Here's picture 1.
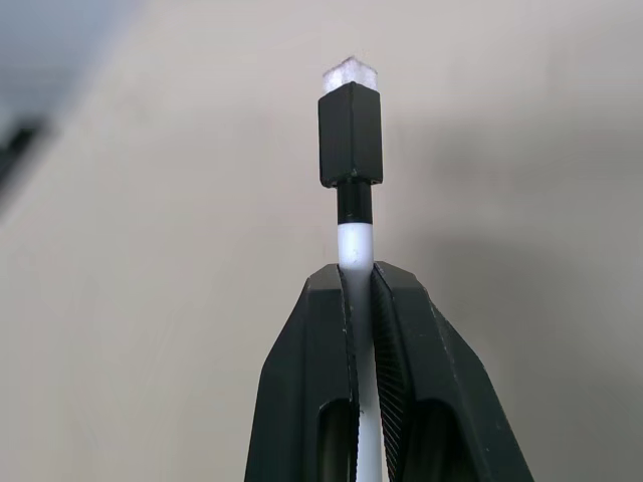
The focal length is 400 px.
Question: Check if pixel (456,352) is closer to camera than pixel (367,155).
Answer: Yes

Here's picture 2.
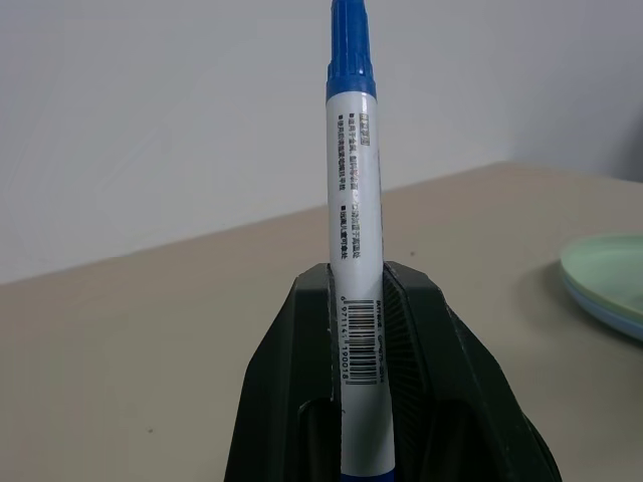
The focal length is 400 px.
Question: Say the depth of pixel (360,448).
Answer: 82mm

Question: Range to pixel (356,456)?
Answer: 82mm

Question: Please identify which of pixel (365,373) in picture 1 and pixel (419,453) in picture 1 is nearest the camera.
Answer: Pixel (419,453) in picture 1

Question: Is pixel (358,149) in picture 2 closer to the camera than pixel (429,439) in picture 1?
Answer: No

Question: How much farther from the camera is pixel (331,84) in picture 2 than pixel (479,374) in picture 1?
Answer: 34mm

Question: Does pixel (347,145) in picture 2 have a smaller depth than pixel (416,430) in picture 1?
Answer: No

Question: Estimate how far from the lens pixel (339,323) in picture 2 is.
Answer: 86mm

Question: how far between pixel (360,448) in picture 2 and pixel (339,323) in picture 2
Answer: 26mm

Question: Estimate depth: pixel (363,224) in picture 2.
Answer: 90mm

